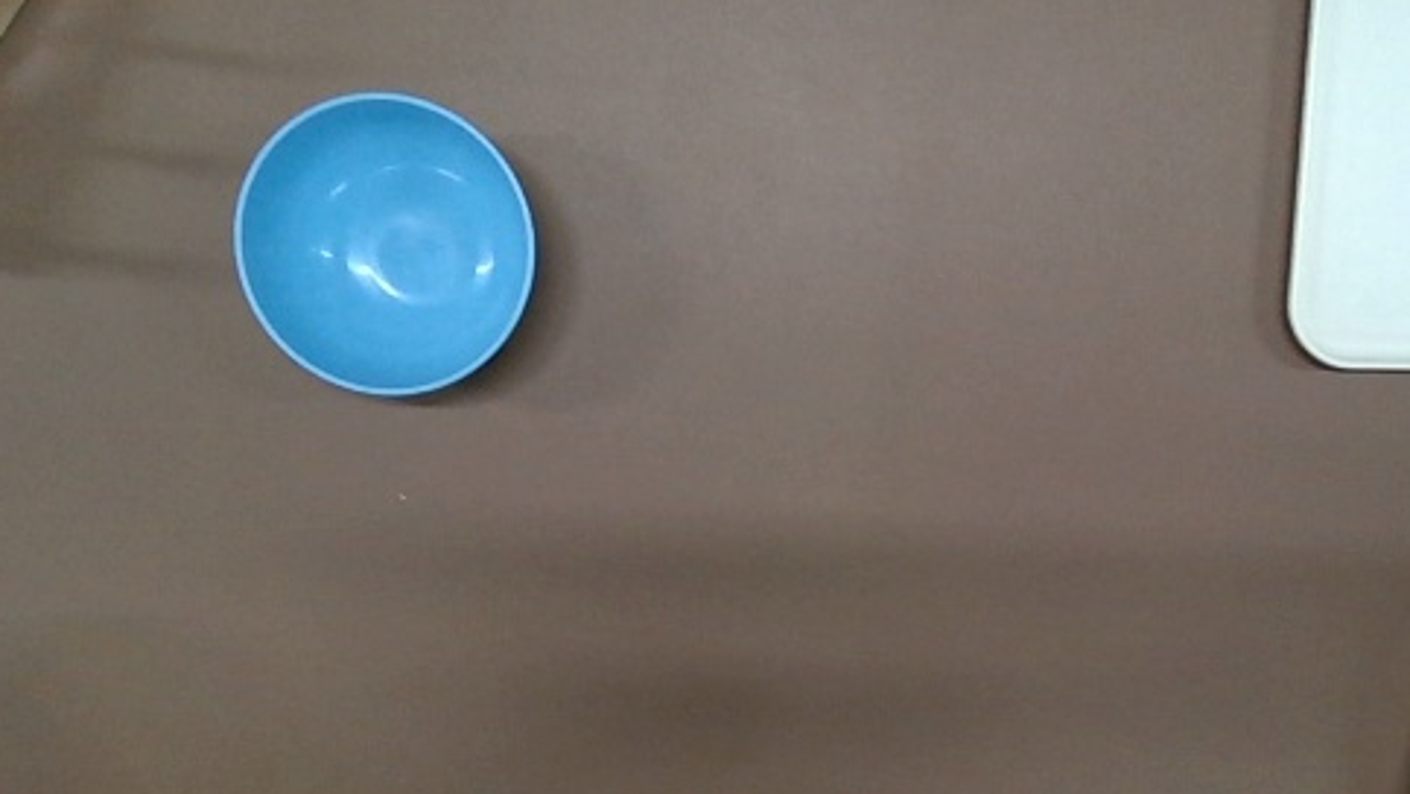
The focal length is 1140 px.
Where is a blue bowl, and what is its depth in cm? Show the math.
Position in the image: (383, 246)
Edge pixels: (385, 94), (385, 395)
Size in the image = 395 − 94 = 301 px
Physical size ≈ 13.5 cm
Depth = focal length × physical size ÷ size in the image = 1140 × 13.5 ÷ 301 = 51.1 cm
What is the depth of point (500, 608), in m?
0.586
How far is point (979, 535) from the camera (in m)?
0.588
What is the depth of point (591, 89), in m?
0.550
